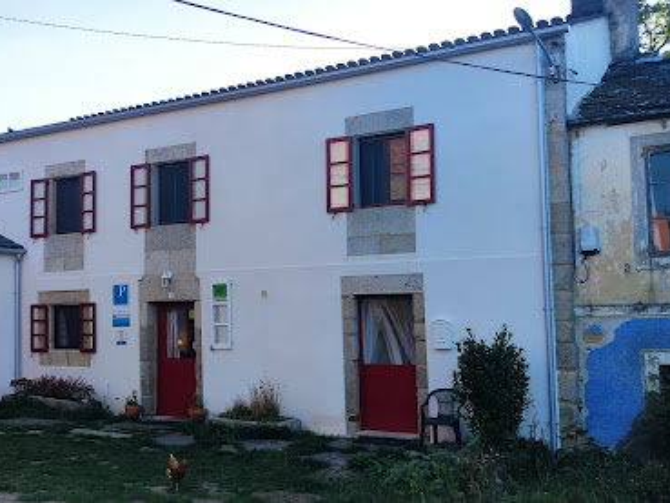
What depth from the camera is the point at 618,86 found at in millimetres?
10325

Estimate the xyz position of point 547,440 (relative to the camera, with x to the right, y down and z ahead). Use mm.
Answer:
(2505, 2231, 9500)

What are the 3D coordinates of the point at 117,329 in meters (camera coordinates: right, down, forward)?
(-3.63, 1.30, 13.10)

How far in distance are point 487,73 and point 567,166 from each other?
5.22 ft

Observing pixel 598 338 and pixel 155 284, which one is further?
pixel 155 284

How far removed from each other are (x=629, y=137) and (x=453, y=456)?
4.32 m

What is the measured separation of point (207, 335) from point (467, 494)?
20.1 ft

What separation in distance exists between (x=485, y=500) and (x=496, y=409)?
2460 millimetres

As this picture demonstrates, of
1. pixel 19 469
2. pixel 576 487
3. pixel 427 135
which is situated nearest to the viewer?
pixel 576 487

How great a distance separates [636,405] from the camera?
29.9 ft

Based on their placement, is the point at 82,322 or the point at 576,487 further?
the point at 82,322

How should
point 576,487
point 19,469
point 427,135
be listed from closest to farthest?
point 576,487
point 19,469
point 427,135

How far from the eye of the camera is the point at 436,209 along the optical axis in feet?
34.3

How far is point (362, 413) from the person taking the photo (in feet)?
36.1

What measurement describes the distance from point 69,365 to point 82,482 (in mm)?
5861

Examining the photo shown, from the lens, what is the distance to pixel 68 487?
25.7 ft

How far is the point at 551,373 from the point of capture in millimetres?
9502

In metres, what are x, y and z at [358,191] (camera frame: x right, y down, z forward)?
(0.33, -0.84, 11.15)

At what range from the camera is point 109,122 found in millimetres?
13442

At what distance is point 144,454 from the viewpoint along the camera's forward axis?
382 inches

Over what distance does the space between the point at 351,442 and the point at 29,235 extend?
745cm

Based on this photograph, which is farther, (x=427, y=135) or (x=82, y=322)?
(x=82, y=322)

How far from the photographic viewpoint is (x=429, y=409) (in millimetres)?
10319
